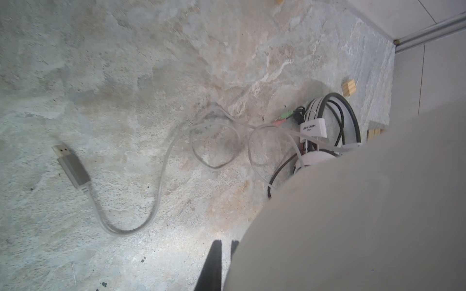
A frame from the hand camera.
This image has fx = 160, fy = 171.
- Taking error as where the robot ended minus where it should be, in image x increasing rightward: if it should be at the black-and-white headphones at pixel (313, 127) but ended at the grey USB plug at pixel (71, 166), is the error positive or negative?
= negative
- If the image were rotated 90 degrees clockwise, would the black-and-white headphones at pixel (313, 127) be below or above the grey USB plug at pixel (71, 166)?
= below
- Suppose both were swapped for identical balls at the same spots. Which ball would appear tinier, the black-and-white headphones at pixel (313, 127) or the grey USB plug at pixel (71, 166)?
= the black-and-white headphones
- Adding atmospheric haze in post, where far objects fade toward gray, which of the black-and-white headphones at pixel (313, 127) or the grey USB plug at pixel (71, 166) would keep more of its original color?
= the grey USB plug
